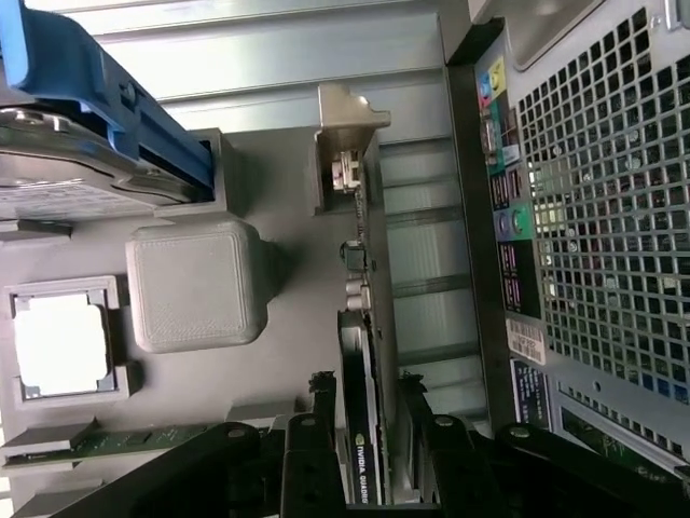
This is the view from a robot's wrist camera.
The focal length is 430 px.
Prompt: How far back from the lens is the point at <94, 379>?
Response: 21.7 centimetres

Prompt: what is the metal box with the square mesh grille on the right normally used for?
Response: it's a computer case, used to house and protect a pc's parts while letting air through.

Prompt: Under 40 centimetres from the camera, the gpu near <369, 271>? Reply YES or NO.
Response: YES

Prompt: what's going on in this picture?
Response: a black gripper is holding a graphics card upright over a grey fixture holding other computer parts, with an open metal pc case on the right.

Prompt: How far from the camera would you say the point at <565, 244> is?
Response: 16.7 centimetres

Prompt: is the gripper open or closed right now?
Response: closed around a card

